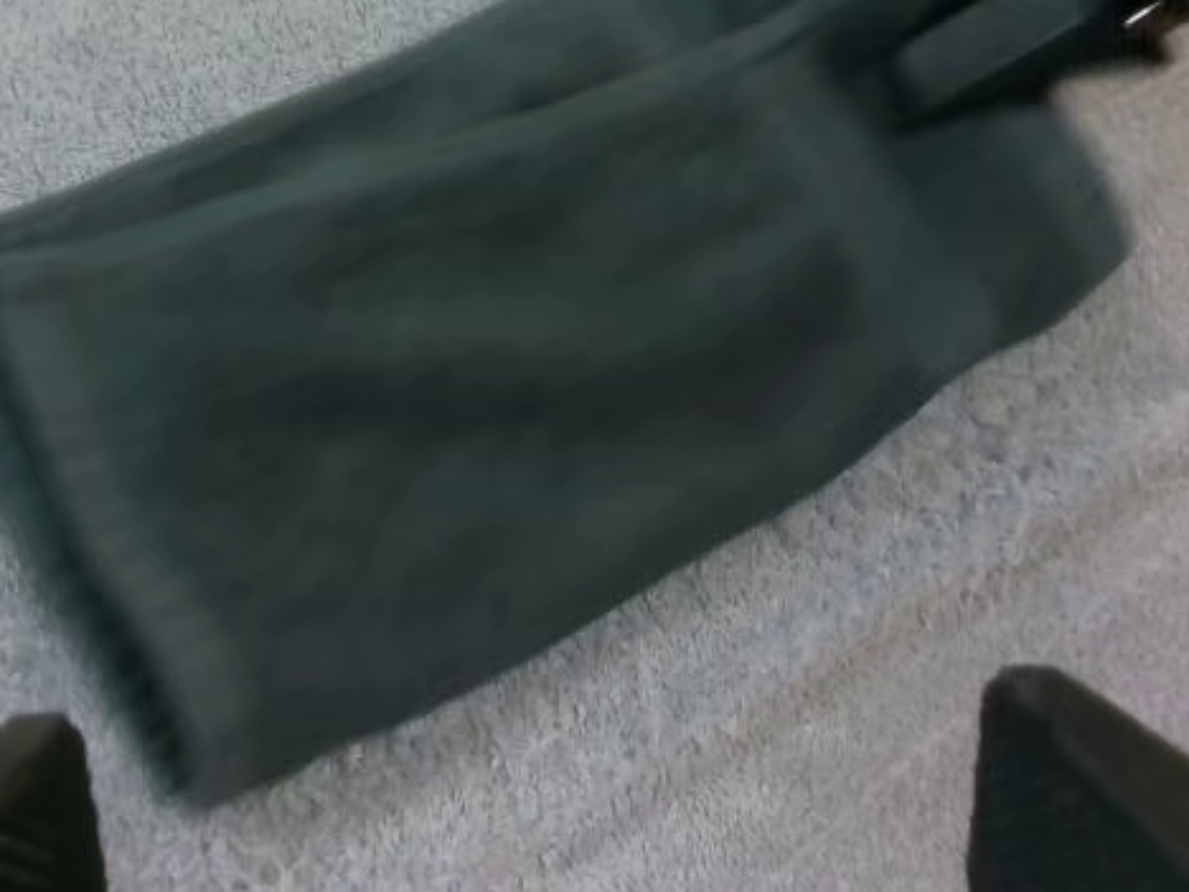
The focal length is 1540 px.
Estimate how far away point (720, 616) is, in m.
0.376
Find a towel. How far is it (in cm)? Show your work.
Position in the image: (504, 387)
Edges: (405, 52), (652, 581)
Size in pixels = sqrt((652 - 405)^2 + (581 - 52)^2) = 584 px
Actual size: about 15.3 cm
Distance from the camera = focal length * actual size / size in pixels = 1540 * 15.3 / 584 = 40.3 cm
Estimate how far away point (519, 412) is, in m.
0.373
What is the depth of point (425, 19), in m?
0.422
